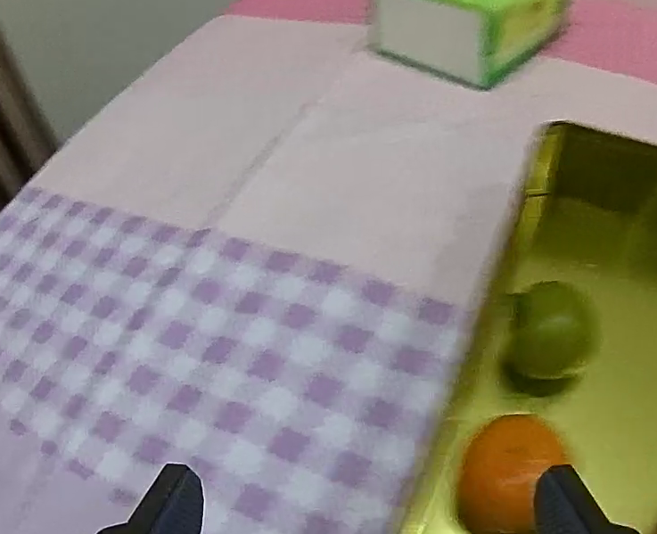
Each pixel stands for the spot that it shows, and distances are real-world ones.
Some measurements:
1. Determine the distance from pixel (337, 20) to pixel (459, 267).
29.3 centimeters
2. How much distance lies between pixel (114, 81) and pixel (588, 110), point to point?
79.6 centimeters
3. Measure pixel (319, 518) to pixel (54, 470), straight line.
12.2 centimeters
